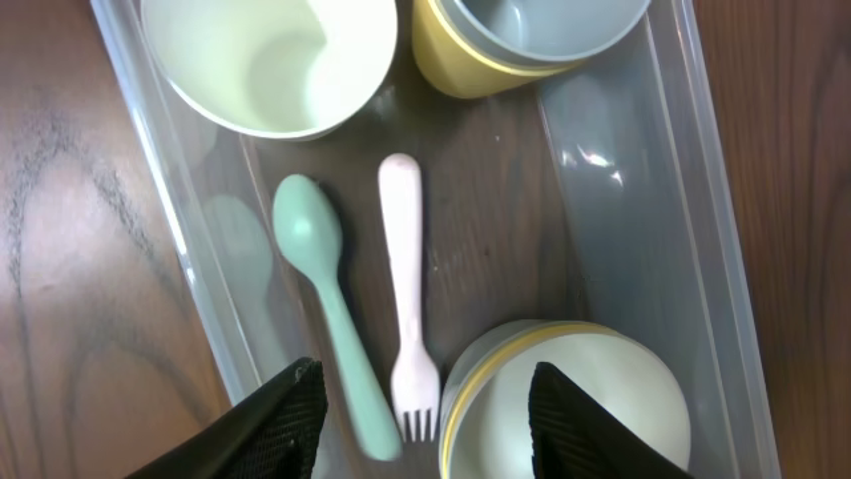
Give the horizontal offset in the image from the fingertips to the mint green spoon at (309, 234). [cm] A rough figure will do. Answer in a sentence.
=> The horizontal offset in the image from the tool tip to the mint green spoon at (309, 234) is 5 cm to the left.
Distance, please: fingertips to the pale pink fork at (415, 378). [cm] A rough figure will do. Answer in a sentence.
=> The pale pink fork at (415, 378) lies roughly 15 cm from the fingertips.
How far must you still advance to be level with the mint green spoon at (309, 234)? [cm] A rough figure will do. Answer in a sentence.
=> Depth-wise, along the approach, the mint green spoon at (309, 234) lies in front of the fingers by 11 cm.
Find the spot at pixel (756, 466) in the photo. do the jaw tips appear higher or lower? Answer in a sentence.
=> In the photo, the jaw tips appear higher than the spot at pixel (756, 466).
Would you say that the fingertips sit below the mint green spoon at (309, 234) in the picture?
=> Yes.
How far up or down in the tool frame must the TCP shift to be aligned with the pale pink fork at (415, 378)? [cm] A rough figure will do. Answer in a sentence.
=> In the tool frame, the vertical correction needed to align with the pale pink fork at (415, 378) is 10 cm down.
